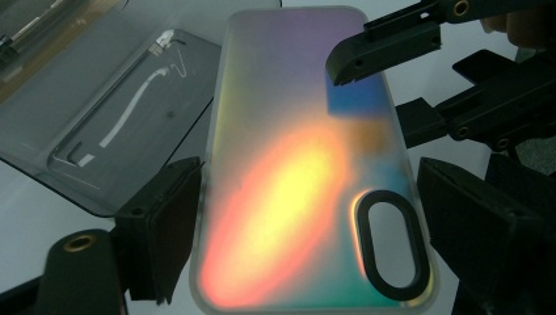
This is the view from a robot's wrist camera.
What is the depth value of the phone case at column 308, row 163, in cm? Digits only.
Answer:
9.0
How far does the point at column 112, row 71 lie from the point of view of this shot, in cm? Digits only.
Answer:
33.5
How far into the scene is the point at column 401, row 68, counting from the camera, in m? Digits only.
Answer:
0.344
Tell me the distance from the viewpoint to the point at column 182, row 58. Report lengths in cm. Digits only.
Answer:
34.5
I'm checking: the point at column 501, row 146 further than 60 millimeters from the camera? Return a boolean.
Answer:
True
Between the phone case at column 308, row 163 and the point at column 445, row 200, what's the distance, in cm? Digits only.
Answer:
3.9
